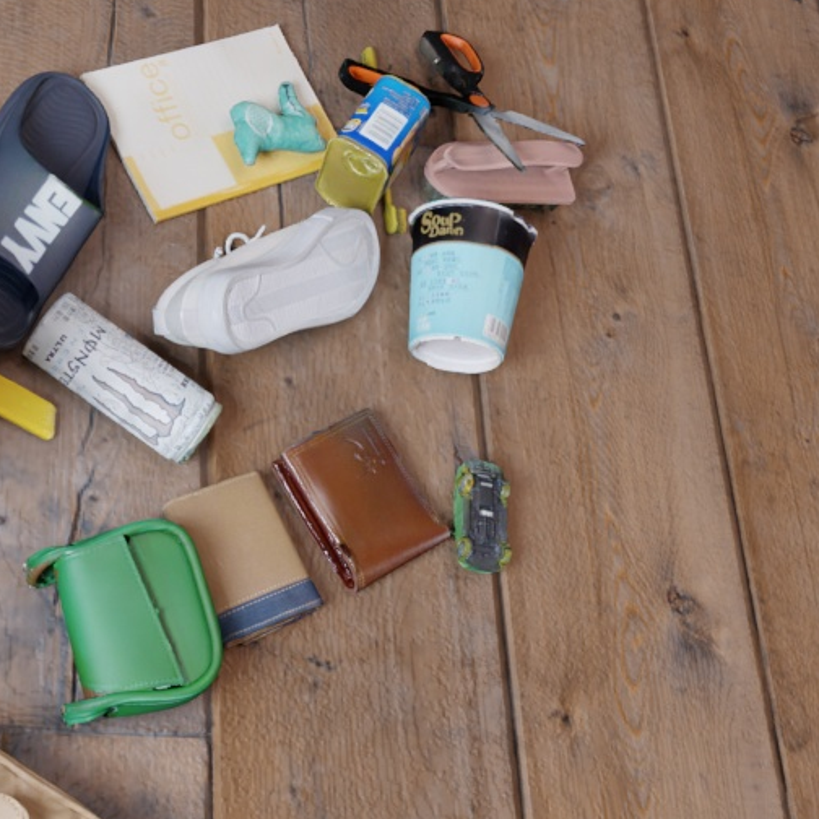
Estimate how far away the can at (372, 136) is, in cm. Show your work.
Opposite edges: (409, 83), (331, 206)
Actual span across the view ≈ 12.3 cm
Span in pixels = √((409 − 331)² + (206 − 83)²) = 146 px
Focal length ≈ 1490 px
Depth = focal length × actual span ÷ span in pixels = 1490 × 12.3 ÷ 146 = 125.5 cm
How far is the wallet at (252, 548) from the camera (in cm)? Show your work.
Opposite edges: (207, 486), (276, 628)
Actual span across the view ≈ 11.7 cm
Span in pixels = √((276 − 207)² + (628 − 486)²) = 158 px
Depth = focal length × actual span ÷ span in pixels = 1490 × 11.7 ÷ 158 = 110.3 cm
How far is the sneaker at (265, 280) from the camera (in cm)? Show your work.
Opposite edges: (152, 319), (379, 253)
Actual span across the view ≈ 18.9 cm
Span in pixels = √((379 − 152)² + (319 − 253)²) = 236 px
Depth = focal length × actual span ÷ span in pixels = 1490 × 18.9 ÷ 236 = 119.3 cm
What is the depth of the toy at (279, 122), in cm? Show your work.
Opposite edges: (238, 153), (316, 121)
Actual span across the view ≈ 7.2 cm
Span in pixels = √((316 − 238)² + (153 − 121)²) = 84 px
Depth = focal length × actual span ÷ span in pixels = 1490 × 7.2 ÷ 84 = 127.7 cm
